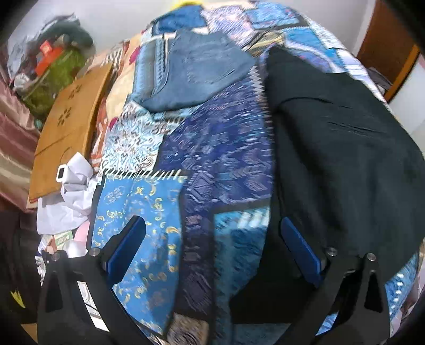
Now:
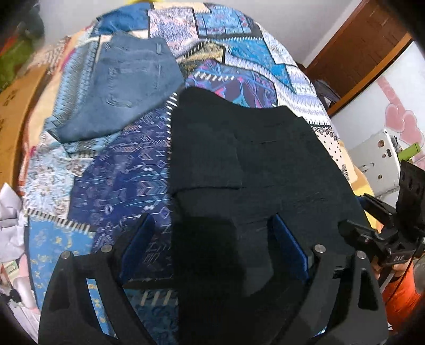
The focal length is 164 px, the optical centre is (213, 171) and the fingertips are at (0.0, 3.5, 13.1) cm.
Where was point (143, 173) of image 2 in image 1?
[241, 118]
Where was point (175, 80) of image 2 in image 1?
[248, 61]
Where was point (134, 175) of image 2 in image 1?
[233, 121]
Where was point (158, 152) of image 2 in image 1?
[253, 104]
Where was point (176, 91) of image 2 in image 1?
[254, 66]
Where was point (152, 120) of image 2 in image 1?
[239, 87]
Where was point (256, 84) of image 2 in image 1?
[315, 62]
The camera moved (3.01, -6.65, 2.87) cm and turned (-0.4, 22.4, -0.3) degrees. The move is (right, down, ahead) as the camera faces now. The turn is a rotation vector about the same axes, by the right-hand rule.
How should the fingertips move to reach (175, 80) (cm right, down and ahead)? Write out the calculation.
Match in image 1: (248, 61)
Lens distortion: too large to triangulate
Depth ≈ 25.4 cm
Right of the camera ≈ -6.7 cm
Down from the camera ≈ -16.2 cm
From the fingertips = (right, down, depth) - fingertips = (-6.7, -16.2, 25.4) - (0.0, 3.5, 13.1) = (-6.7, -19.7, 12.3) cm
Between the fingers? no
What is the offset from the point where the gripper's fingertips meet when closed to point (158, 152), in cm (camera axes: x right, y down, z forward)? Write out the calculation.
Match in image 1: (253, 104)
Lens distortion: too large to triangulate
Depth ≈ 16.5 cm
Right of the camera ≈ -5.7 cm
Down from the camera ≈ -1.9 cm
From the fingertips = (right, down, depth) - fingertips = (-5.7, -1.9, 16.5) - (0.0, 3.5, 13.1) = (-5.7, -5.4, 3.4) cm
Between the fingers? no
